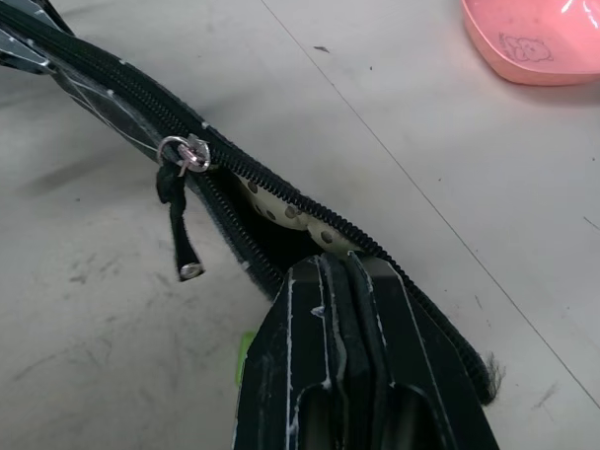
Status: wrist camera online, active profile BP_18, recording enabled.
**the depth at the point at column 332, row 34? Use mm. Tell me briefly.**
It's roughly 330 mm from the lens.

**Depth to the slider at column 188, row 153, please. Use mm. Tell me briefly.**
It's roughly 112 mm from the lens.

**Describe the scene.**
A dark zippered pouch lies partly open on a scuffed, light grey surface, showing a pale spotted lining. Worn black gripper jaws reach in from the bottom, and another dark gripper-like part is at the upper left. Part of a pink container is visible in the top right corner.

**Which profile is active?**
BP_18

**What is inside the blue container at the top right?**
The container at the top right is pink, not blue, and the part in view looks empty.

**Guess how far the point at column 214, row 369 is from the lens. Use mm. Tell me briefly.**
Somewhere near 189 mm.

